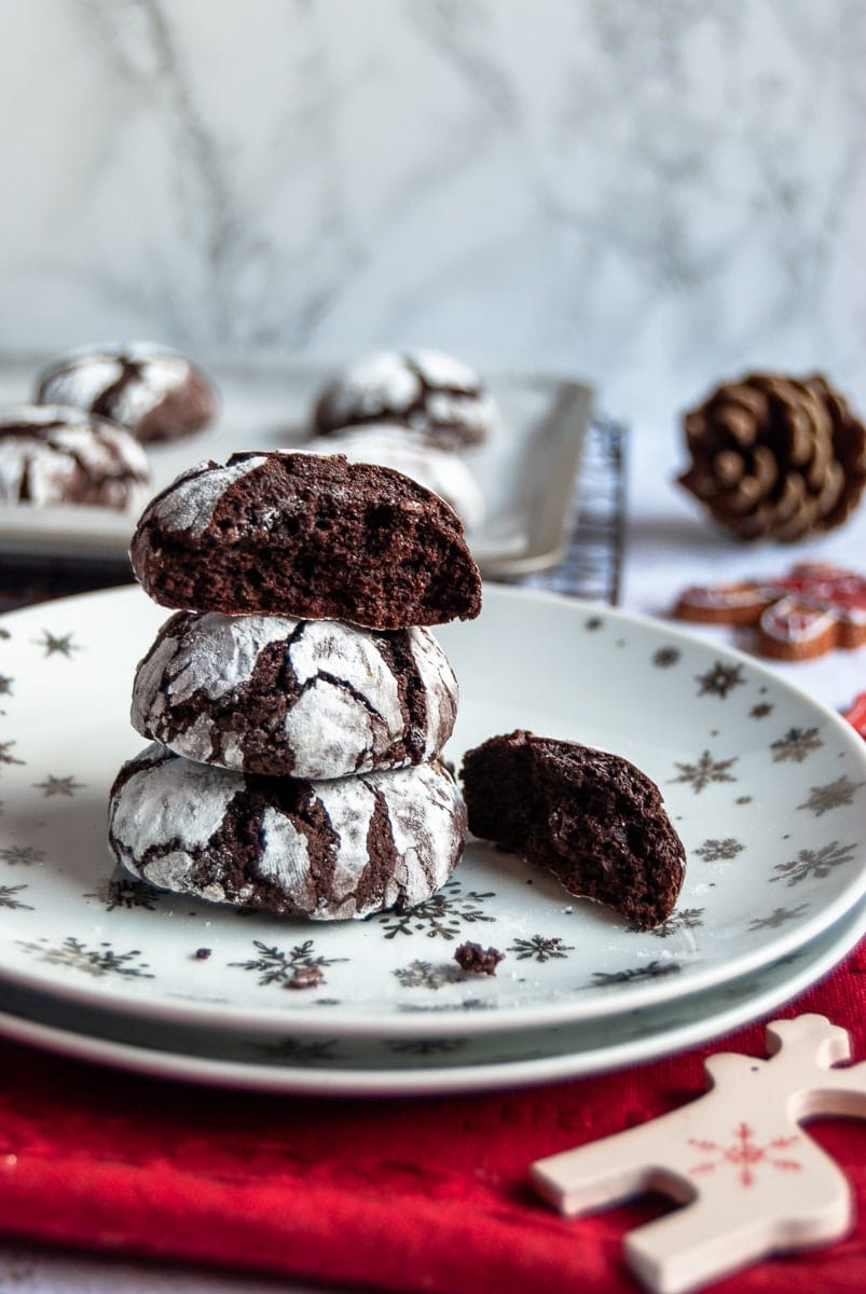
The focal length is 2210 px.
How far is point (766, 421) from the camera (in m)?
0.573
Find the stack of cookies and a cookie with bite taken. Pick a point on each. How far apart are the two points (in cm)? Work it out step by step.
Stack of cookies: at (296, 690), depth ≈ 35.8 cm
Cookie with bite taken: at (305, 544), depth ≈ 36.0 cm
Difference in the image plane ≈ 2.4 cm
Depth difference = 36.0 - 35.8 = 0.2 cm
Total distance = √(difference in the image plane² + depth difference²) = √(2.4² + 0.2²) = 2.4 cm
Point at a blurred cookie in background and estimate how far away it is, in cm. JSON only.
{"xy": [411, 397], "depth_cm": 60.6}
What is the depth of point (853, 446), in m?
0.577
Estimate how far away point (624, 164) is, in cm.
70.3
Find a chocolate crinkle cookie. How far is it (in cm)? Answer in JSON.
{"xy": [288, 835], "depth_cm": 36.3}
